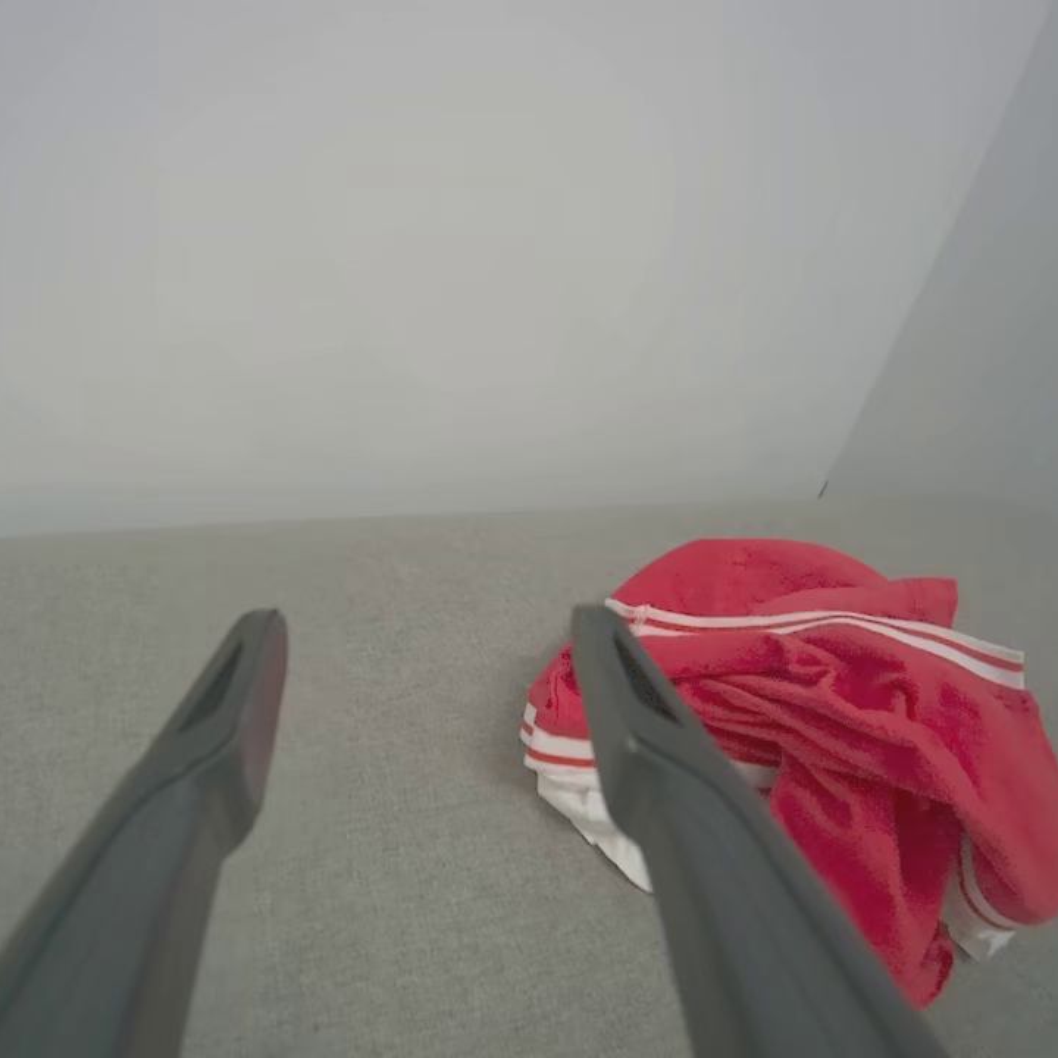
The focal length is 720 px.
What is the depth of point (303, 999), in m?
0.25
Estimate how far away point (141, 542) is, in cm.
45.8
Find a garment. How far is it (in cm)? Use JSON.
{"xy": [869, 714], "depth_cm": 24.0}
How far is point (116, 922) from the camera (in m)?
0.06
